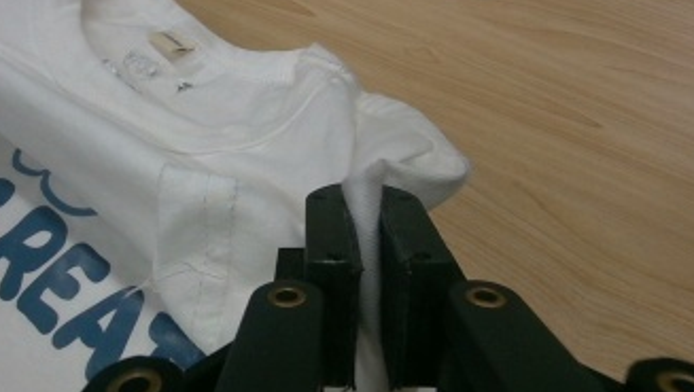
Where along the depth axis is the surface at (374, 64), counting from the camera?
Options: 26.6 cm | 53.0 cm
26.6 cm
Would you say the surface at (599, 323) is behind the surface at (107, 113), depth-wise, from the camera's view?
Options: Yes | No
Yes
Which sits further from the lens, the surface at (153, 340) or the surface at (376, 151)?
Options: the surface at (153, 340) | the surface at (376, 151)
the surface at (153, 340)
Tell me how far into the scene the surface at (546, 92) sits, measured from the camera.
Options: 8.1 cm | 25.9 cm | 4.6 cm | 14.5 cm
25.9 cm
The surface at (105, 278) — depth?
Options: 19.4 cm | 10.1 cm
19.4 cm
